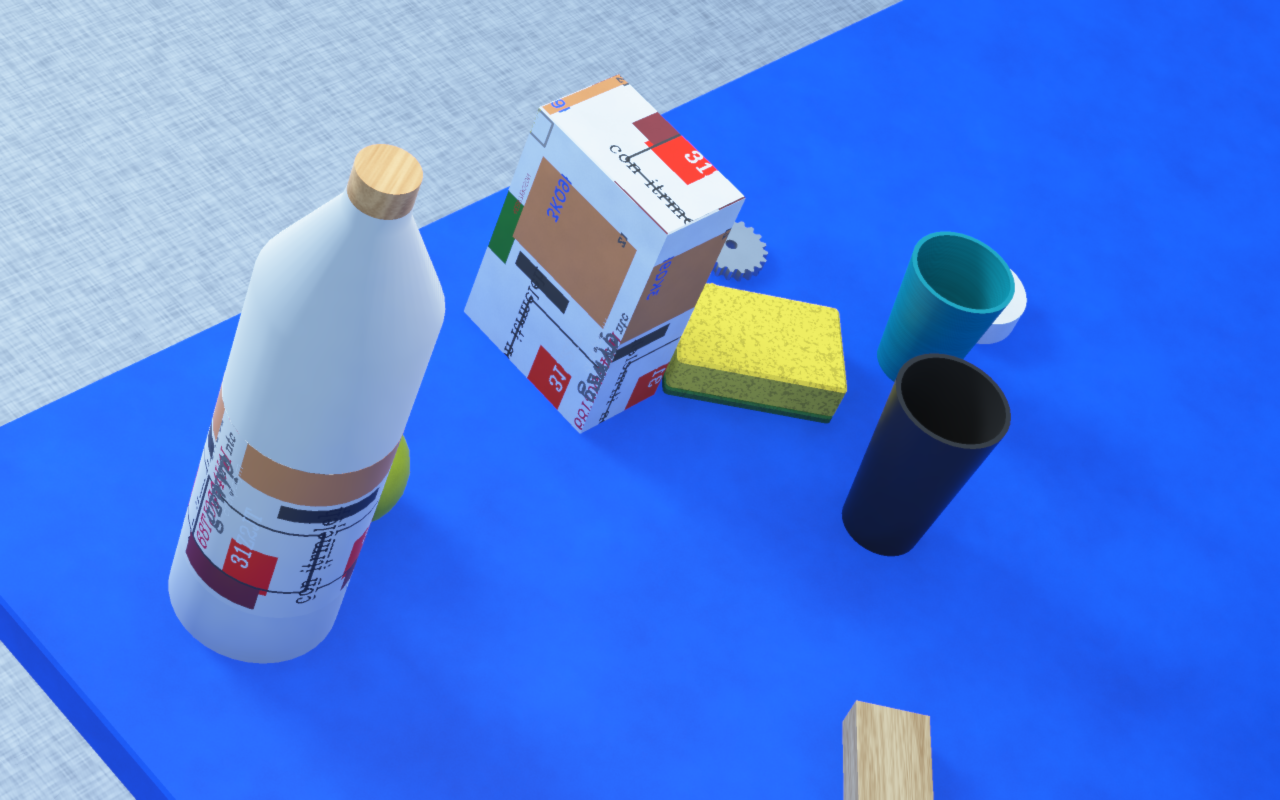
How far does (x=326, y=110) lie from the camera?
280.8 centimetres

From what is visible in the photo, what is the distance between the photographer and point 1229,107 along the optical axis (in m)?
1.85

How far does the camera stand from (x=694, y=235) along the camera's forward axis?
1.36 meters

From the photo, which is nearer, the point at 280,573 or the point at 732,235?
the point at 280,573

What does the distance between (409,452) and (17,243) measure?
130.9cm

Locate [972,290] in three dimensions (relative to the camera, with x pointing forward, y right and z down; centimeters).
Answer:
(155.5, 20.1, -6.6)

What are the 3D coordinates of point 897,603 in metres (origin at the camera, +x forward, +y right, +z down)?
(1.447, 0.145, 0.115)

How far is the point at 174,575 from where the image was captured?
4.241 feet

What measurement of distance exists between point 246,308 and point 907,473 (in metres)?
0.42

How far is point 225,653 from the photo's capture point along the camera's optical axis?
128.9 cm

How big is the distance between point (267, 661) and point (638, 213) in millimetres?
301

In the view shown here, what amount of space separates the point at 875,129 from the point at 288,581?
0.63 metres

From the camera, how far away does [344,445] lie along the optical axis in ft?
3.84

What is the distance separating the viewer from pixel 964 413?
144.1 cm

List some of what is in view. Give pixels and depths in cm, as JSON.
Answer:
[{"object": "bottle", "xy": [309, 417], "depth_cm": 115.3}, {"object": "box", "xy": [601, 251], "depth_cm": 138.3}]

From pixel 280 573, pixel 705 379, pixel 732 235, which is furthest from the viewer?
pixel 732 235

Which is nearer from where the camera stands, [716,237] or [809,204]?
[716,237]

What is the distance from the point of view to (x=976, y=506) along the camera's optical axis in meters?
1.51
